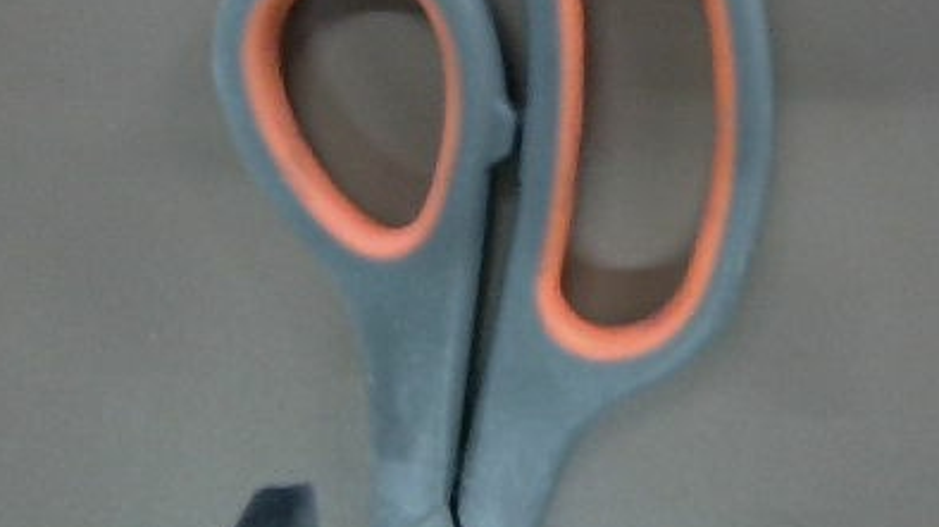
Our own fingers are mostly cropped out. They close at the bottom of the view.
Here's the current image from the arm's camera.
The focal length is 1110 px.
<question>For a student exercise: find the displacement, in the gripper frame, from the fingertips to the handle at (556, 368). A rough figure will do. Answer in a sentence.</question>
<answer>To bring the fingertips to the handle at (556, 368), the gripper must move 1 centimetre left, 2 centimetres up and 0 centimetres forward.</answer>
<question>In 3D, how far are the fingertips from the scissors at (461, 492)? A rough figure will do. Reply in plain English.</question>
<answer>Straight-line range from the fingertips to the scissors at (461, 492): 3 centimetres.</answer>
